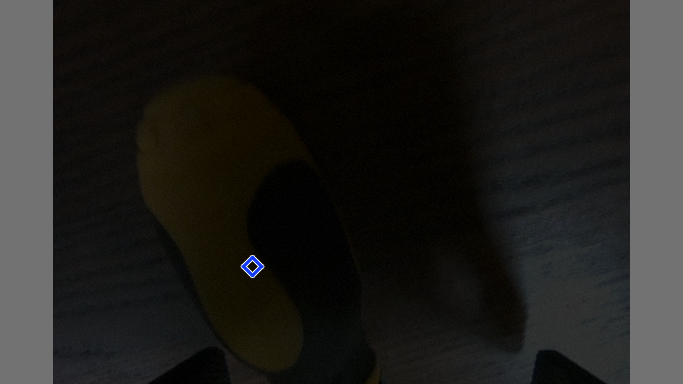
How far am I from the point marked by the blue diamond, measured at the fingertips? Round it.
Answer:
5 cm
